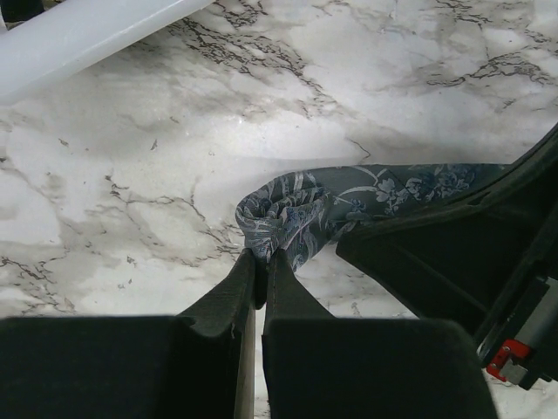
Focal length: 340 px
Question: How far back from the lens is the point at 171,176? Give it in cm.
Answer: 20.8

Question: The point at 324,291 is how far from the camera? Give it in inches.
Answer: 8.7

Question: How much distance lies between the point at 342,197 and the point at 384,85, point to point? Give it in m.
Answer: 0.068

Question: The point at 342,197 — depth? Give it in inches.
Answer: 7.7

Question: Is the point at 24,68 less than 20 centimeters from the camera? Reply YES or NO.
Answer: YES.

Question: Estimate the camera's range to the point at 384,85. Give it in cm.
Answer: 19.4

